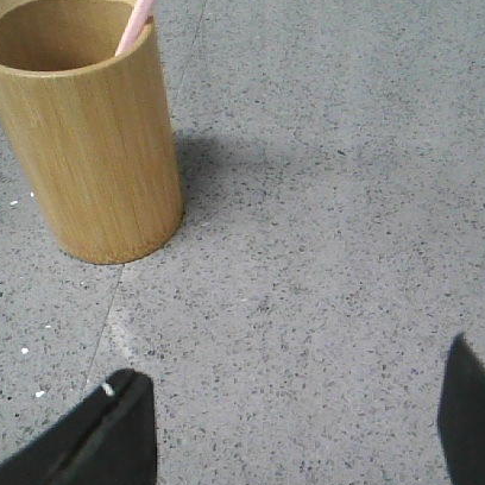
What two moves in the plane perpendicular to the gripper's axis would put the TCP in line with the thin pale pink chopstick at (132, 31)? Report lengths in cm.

Left: 7.1 centimeters; up: 6.8 centimeters.

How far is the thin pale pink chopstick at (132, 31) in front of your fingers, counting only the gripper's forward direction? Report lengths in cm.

Around 17.9 centimeters.

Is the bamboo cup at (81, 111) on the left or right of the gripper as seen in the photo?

Left.

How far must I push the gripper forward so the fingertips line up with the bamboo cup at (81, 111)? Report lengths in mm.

Around 159 millimeters.

